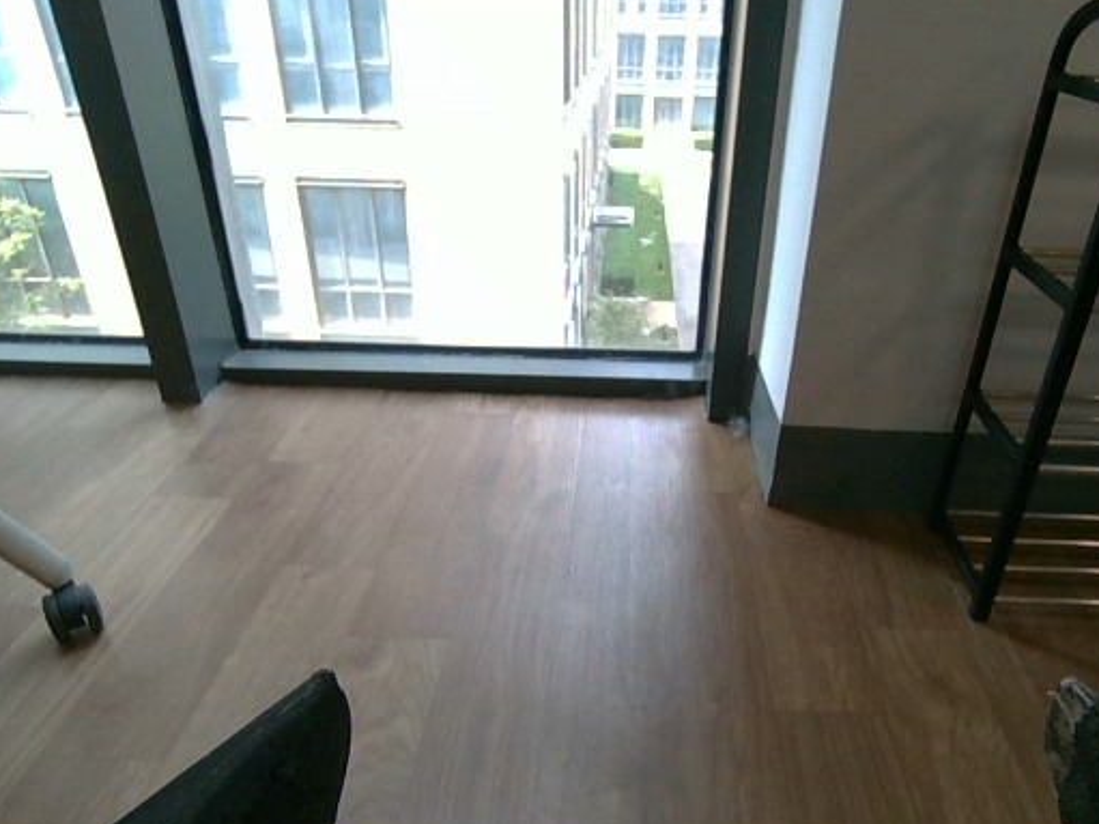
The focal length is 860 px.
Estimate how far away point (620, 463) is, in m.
1.20
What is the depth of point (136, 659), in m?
0.83
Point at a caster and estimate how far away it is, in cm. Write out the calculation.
Pixel: (69, 607)
Opposite edges: (60, 587), (85, 637)
Size in pixels = √((85 - 60)² + (637 - 587)²) = 56 px
Actual size ≈ 5.6 cm
Distance = focal length · actual size / size in pixels = 860 · 5.6 / 56 = 86.0 cm
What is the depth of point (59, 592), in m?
0.87
